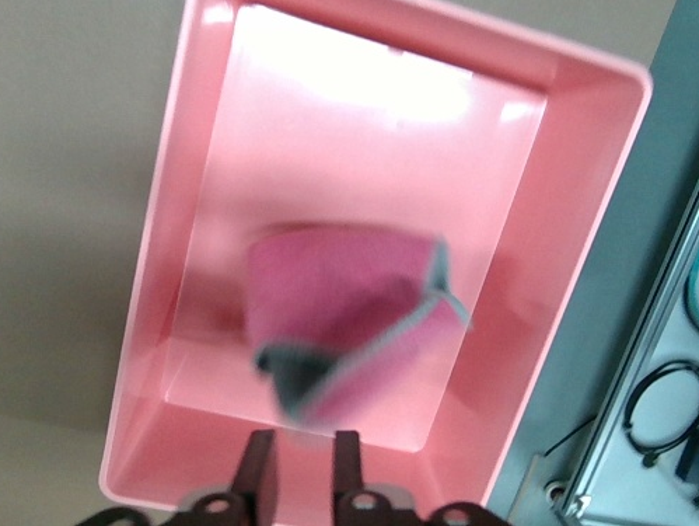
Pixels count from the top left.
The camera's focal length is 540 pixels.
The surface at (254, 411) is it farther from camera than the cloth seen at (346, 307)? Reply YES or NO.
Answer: YES
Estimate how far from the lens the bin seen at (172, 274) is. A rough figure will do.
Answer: That's 14 inches.
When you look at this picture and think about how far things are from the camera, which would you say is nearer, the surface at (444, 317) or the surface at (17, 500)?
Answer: That's the surface at (444, 317).
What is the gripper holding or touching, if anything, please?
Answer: Nothing that can be clearly seen
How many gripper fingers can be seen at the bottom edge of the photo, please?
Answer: There are two gripper fingers at the bottom edge.
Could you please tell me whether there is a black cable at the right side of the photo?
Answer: Yes, there is a coiled black cable at the right side.
